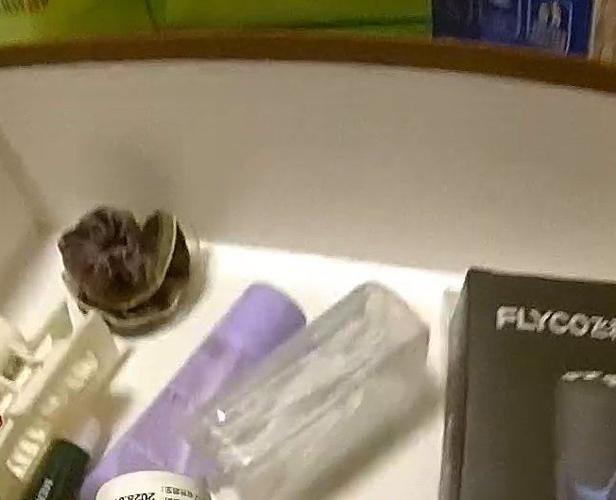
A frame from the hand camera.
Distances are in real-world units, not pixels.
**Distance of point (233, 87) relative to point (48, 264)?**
The estimated distance from point (233, 87) to point (48, 264) is 131 millimeters.

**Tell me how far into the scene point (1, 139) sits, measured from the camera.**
Point (1, 139) sits 307 millimeters from the camera.

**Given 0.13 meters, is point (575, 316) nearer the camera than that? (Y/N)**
N

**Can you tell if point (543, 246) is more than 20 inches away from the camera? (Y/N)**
N

